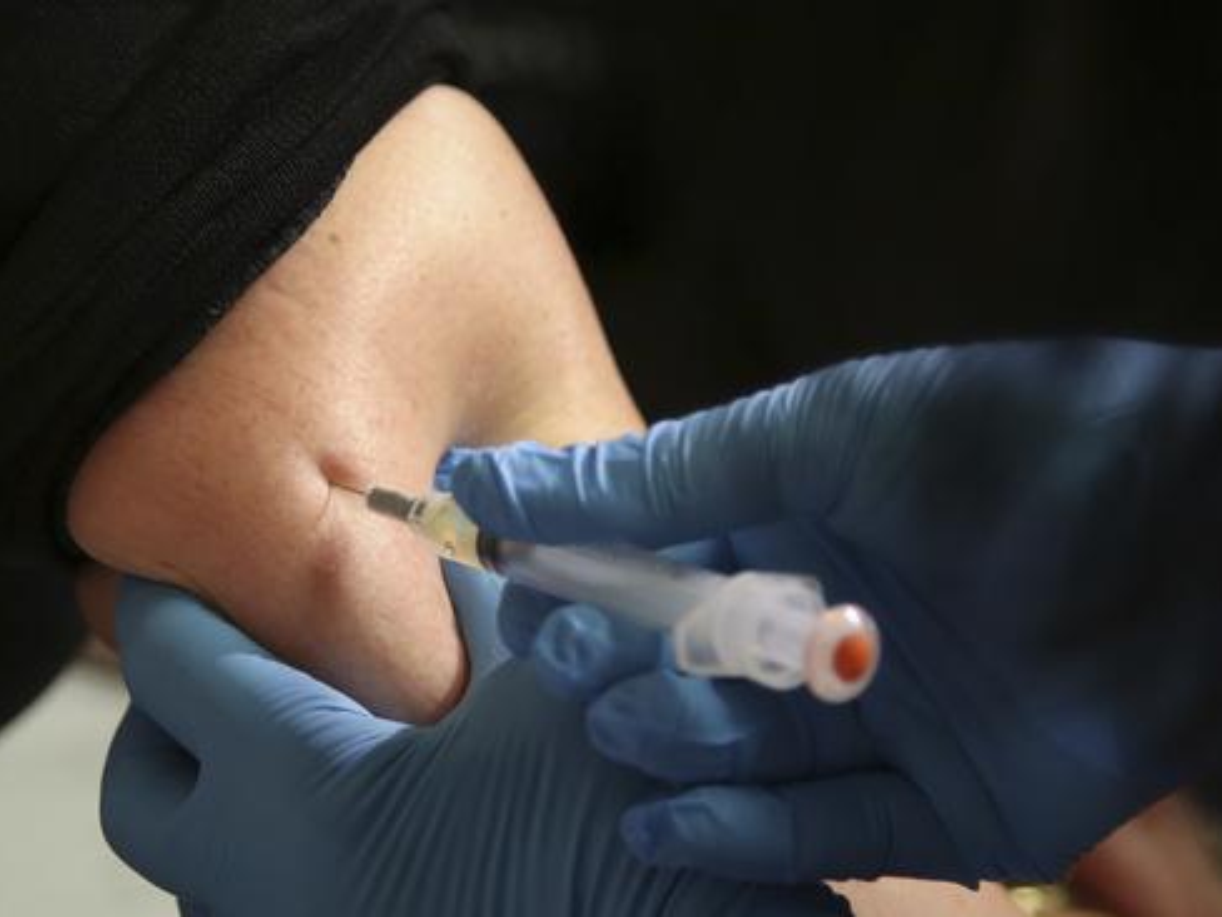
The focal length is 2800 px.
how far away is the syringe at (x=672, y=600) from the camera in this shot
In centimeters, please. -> 50.0cm
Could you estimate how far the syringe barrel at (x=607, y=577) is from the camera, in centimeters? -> 51.3cm
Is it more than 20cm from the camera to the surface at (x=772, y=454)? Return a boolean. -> True
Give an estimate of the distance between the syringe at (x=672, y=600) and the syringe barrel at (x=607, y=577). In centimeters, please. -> 1.8cm
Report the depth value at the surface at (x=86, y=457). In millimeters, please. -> 592mm
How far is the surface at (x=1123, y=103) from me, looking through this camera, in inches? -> 16.8in
